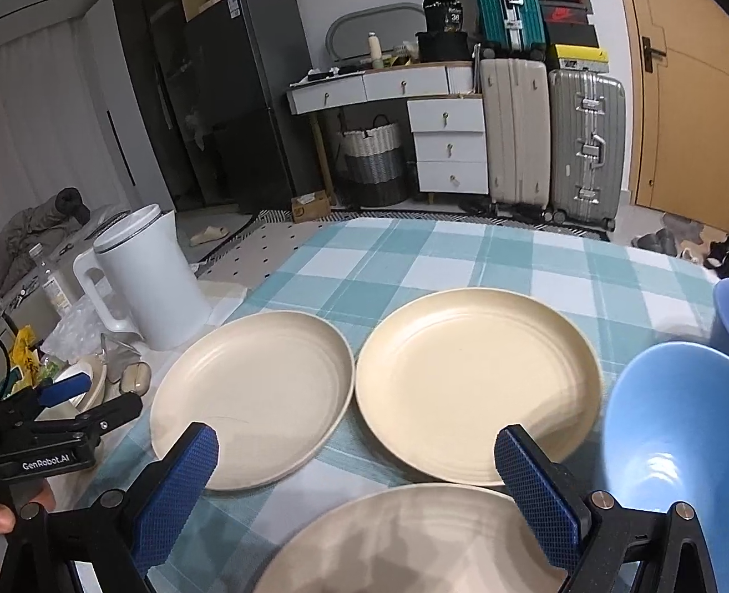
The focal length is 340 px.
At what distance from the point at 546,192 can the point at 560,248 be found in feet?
4.447

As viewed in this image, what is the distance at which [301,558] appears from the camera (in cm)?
16.8

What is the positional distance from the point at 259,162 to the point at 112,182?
1.916 metres

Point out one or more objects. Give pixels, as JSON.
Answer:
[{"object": "blue bowl", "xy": [695, 471]}]

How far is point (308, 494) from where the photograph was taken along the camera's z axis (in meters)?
0.219

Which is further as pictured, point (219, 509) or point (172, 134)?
point (172, 134)

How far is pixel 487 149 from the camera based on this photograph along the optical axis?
5.109 ft

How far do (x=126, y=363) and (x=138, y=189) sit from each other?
323.4cm

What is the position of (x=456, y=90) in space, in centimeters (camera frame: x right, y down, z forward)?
(46.1, -104.3, 143.2)

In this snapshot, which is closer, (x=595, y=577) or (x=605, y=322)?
(x=595, y=577)

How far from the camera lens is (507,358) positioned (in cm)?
28.5

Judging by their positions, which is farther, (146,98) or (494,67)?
(146,98)

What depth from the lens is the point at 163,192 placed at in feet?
9.018

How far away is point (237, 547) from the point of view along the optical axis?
0.187m

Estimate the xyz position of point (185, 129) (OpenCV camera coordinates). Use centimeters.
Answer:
(-142.0, -139.4, 222.7)

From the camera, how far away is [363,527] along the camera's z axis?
0.190 metres

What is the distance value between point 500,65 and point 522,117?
279 millimetres

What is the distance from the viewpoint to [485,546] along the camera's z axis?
159 millimetres
